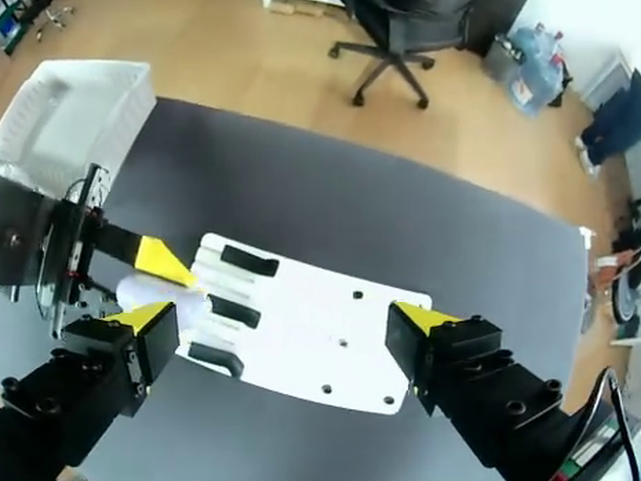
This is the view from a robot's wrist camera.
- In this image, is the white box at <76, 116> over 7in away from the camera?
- Yep.
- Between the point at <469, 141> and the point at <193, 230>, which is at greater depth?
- Ranking the point at <469, 141> and the point at <193, 230> by depth, the farther comes out as the point at <469, 141>.
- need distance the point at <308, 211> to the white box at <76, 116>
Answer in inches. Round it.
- The segment joining the point at <308, 211> and the white box at <76, 116> has a length of 19in.
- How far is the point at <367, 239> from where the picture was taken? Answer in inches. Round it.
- The picture puts the point at <367, 239> at a depth of 15in.
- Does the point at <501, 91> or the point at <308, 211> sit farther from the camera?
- In this photo, of the point at <501, 91> and the point at <308, 211>, the more distant one is the point at <501, 91>.
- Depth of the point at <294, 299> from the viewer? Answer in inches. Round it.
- As far as I can tell, the point at <294, 299> is 13in from the camera.
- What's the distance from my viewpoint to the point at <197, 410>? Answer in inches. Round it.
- The estimated depth of the point at <197, 410> from the camera is 12in.
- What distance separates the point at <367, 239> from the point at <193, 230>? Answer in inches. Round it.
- The direct distance between the point at <367, 239> and the point at <193, 230> works out to 9in.
